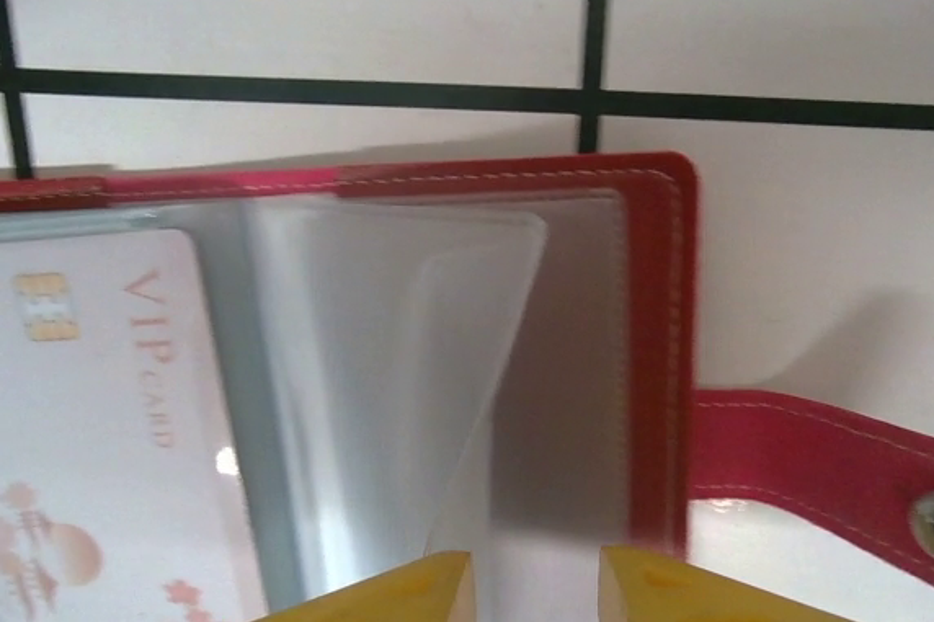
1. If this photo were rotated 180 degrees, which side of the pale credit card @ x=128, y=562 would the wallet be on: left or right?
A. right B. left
B.
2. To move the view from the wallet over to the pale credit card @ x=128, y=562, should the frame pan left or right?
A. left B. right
A.
